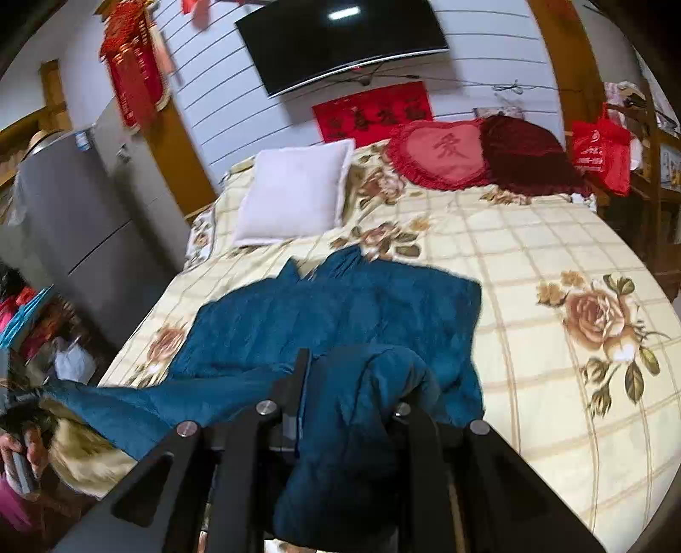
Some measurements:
farther item, the surface at [413, 280] vs the red heart cushion at [442, 153]: red heart cushion at [442, 153]
farther item, the dark red cushion at [528, 157] vs the surface at [411, 106]: surface at [411, 106]
farther item, the surface at [261, 441] vs the cream flowered cover at [531, 264]: cream flowered cover at [531, 264]
farther item, the dark blue quilted jacket at [332, 314] vs the white pillow at [294, 196]: white pillow
